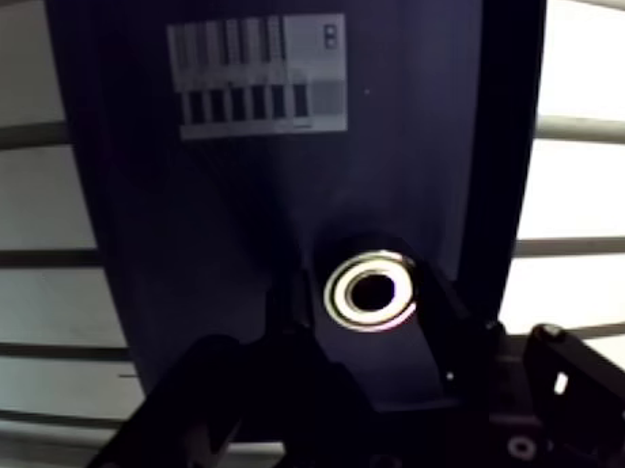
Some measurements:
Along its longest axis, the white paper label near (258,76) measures 5.1 cm.
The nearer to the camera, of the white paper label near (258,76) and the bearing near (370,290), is the white paper label.
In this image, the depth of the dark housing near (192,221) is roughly 16.9 cm.
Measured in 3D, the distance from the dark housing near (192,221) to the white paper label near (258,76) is 5.3 cm.
